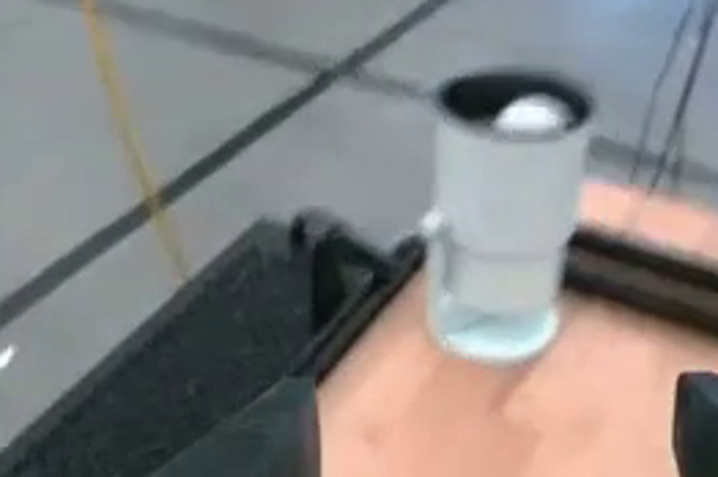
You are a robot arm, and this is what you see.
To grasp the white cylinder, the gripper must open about 10.0 cm.
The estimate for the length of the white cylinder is 21.0 cm.
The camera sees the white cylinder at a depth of 56.3 cm.
